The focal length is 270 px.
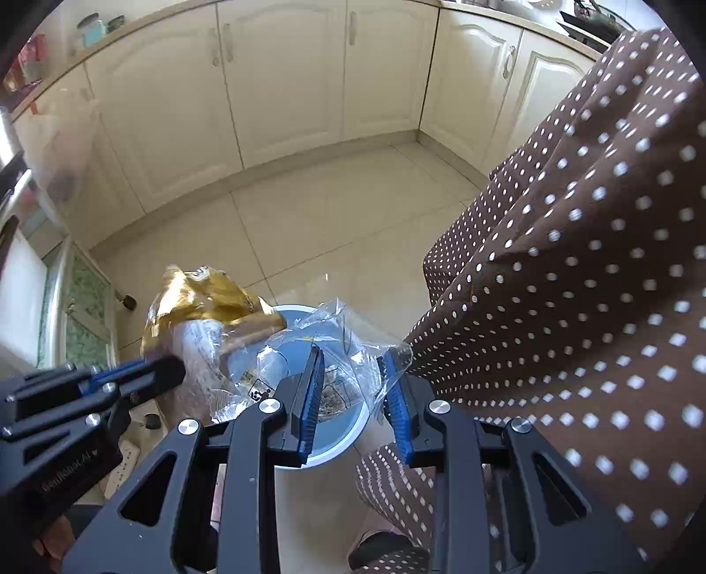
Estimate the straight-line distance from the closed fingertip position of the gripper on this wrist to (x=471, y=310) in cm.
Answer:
6.9

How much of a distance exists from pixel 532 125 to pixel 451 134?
42.7 cm

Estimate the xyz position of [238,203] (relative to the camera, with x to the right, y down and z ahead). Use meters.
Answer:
(-0.430, -0.318, 0.934)

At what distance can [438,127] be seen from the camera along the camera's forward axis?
3.511 feet

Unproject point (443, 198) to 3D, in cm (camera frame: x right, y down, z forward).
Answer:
(36.4, -35.6, 100.4)

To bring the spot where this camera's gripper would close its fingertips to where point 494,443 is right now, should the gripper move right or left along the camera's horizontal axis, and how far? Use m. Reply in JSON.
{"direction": "right", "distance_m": 0.040}

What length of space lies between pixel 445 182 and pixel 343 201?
464 millimetres

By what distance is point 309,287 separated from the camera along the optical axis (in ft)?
2.475

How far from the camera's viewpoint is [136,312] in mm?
672

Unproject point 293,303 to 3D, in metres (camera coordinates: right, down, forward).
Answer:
(-0.158, 0.041, 0.725)

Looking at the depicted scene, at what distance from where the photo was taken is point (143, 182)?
70.2cm

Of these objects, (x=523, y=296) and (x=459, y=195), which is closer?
(x=523, y=296)

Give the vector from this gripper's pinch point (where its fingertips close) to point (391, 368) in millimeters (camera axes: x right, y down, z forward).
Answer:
(15, -4, -25)

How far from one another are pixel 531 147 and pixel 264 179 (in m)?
1.052

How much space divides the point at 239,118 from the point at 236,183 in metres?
0.278

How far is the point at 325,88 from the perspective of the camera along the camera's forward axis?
0.806m

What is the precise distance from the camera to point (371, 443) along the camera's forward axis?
538 mm

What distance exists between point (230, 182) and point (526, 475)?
1.128 meters

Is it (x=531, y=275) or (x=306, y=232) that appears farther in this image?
(x=306, y=232)

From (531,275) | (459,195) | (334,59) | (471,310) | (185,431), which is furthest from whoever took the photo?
(459,195)

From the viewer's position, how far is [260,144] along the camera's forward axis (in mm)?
875

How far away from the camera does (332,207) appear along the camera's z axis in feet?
3.069

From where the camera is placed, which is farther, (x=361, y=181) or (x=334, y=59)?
(x=361, y=181)

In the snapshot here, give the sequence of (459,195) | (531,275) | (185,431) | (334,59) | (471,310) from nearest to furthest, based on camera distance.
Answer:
(185,431), (531,275), (471,310), (334,59), (459,195)

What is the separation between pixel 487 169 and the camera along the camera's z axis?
0.956 meters

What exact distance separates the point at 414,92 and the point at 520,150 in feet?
3.753

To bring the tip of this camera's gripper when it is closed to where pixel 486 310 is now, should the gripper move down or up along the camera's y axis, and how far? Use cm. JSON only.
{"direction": "up", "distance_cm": 2.5}
